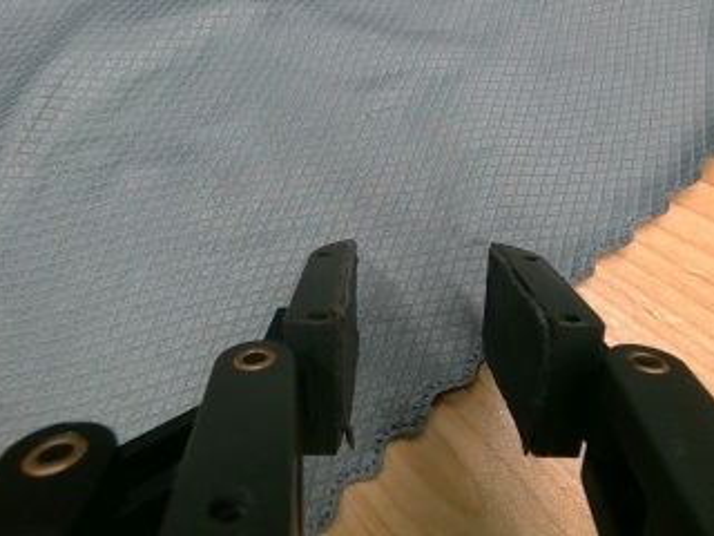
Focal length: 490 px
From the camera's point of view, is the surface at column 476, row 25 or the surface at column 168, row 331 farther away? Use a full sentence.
Checking the surface at column 168, row 331 against the surface at column 476, row 25, the farther from the camera turns out to be the surface at column 476, row 25.
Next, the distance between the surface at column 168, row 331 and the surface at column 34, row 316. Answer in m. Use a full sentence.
The surface at column 168, row 331 and the surface at column 34, row 316 are 0.031 m apart.
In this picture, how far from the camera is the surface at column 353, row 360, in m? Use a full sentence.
The surface at column 353, row 360 has a depth from the camera of 0.082 m.
